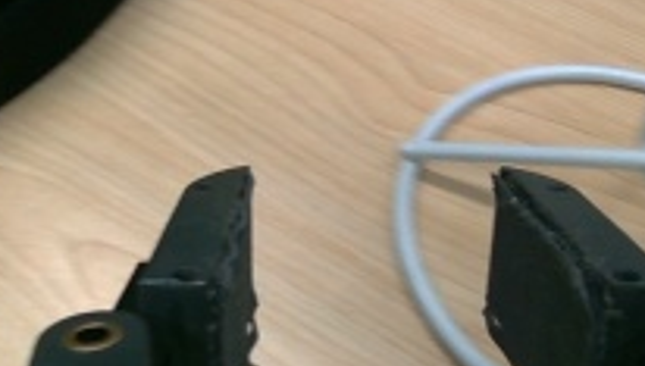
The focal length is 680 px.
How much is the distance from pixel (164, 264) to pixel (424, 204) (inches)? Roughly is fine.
about 5 in

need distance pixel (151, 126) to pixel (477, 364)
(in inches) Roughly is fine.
about 5 in

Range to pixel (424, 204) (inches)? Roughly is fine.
about 8 in

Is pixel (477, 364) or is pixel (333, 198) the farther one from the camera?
pixel (333, 198)

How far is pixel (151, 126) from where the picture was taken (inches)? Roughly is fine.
about 9 in

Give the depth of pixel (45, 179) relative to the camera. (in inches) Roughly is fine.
about 8 in

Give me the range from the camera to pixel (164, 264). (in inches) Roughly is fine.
about 3 in

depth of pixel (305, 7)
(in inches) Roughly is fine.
about 10 in

